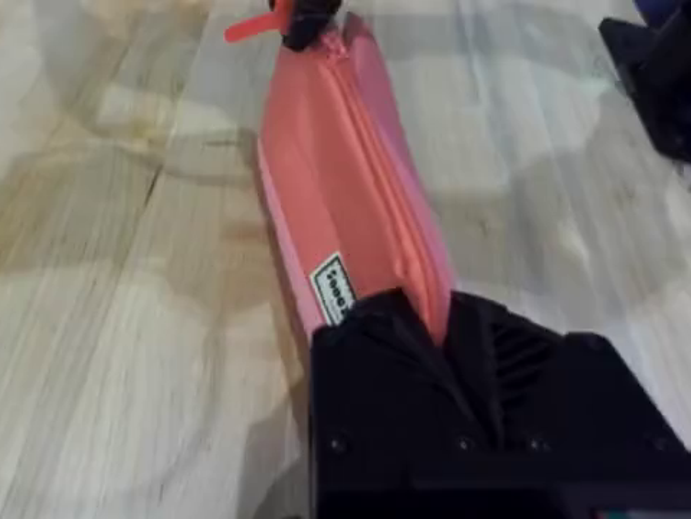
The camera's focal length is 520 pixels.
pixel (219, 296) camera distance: 27.0 cm
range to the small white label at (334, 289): 23.3 cm
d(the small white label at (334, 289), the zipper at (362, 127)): 7.1 cm
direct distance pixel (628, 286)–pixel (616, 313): 2.9 cm
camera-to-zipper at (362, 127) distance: 22.5 cm
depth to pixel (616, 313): 34.1 cm
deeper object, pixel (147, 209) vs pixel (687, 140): pixel (687, 140)
